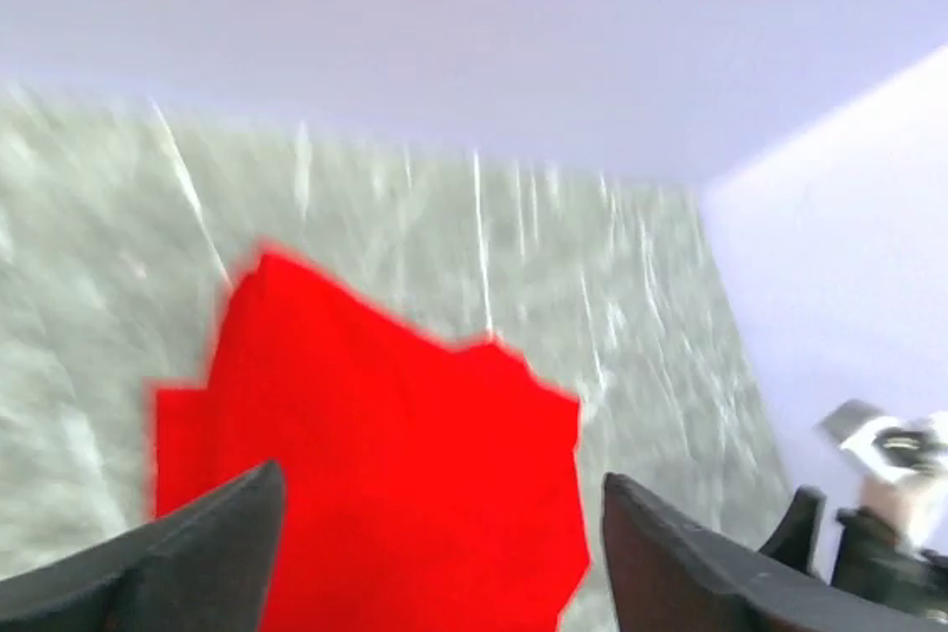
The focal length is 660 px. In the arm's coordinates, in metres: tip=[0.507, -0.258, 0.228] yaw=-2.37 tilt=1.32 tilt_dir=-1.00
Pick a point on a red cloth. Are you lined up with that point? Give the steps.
Red cloth: at (433, 555)
Spot straight below the gripper: (168, 574)
Error right in the image ≈ 0.147 m
Error up in the image ≈ 0.023 m
Image right, in the arm's axes = (cos(yaw), sin(yaw)) = (cos(-2.37), sin(-2.37)) = (-0.717, -0.697)
Image up, in the arm's axes = (-sin(yaw), cos(yaw)) = (0.697, -0.717)
Move = error right * image right + error up * image up = 0.147 * (-0.717, -0.697) + 0.023 * (0.697, -0.717) = (-0.089, -0.119) m
Target = tip + move = (0.507, -0.258) + (-0.089, -0.119) = (0.418, -0.377) m
Distance to move = sqrt((-0.089)^2 + (-0.119)^2) = 0.149 m
Lined up (within 0.02 m)? 0.149 >= 0.02, so no
